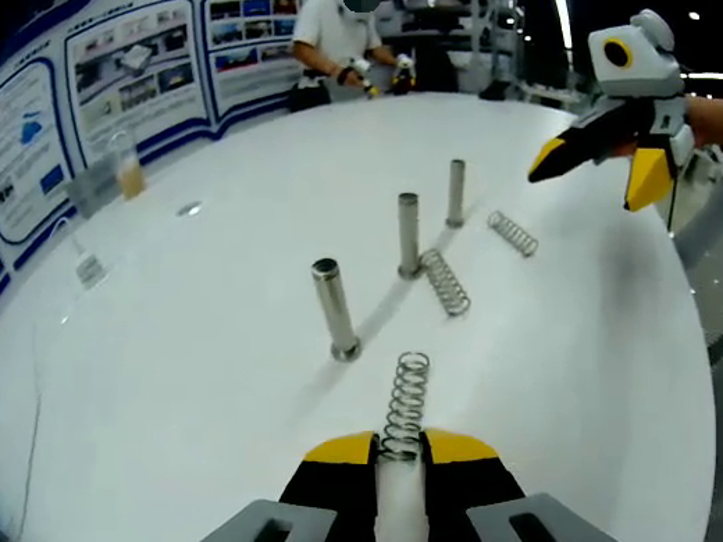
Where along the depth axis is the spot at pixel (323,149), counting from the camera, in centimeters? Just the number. 50.1
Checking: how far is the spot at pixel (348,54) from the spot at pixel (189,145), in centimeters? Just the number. 129.9
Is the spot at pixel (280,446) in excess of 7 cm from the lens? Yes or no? yes
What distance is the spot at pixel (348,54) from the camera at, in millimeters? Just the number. 1189
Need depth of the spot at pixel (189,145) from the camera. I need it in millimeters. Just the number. 1741
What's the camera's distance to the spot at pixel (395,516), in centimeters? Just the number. 8.7
